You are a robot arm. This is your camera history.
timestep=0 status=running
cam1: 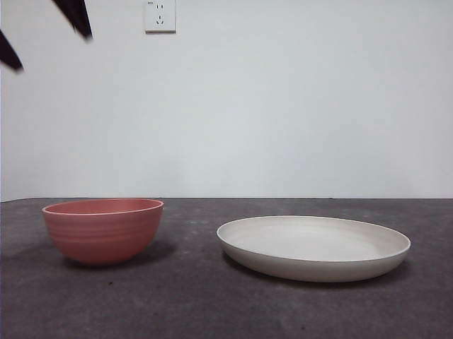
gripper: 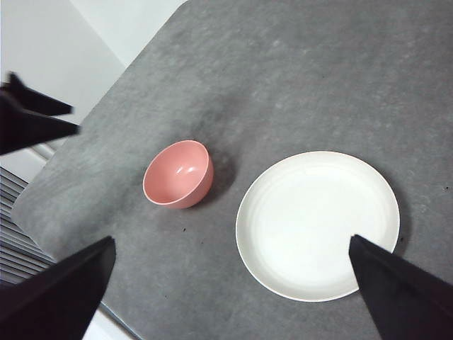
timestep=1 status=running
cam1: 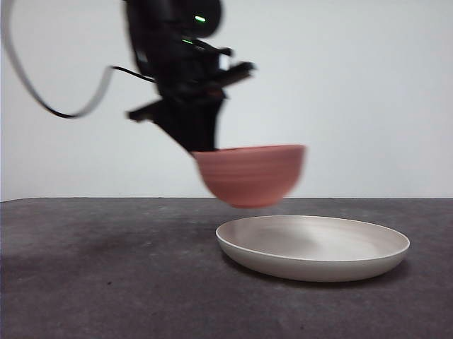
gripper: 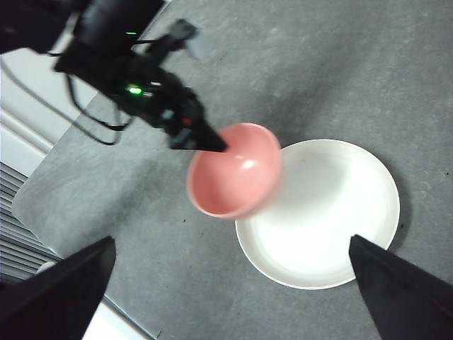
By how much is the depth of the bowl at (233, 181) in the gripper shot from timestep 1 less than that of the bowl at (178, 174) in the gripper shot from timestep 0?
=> 11.4 centimetres
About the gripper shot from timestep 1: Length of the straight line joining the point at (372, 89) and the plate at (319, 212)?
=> 21.1 centimetres
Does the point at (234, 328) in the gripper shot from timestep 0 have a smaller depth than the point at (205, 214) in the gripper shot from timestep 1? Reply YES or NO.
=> YES
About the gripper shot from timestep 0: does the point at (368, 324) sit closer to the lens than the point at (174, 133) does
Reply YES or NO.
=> YES
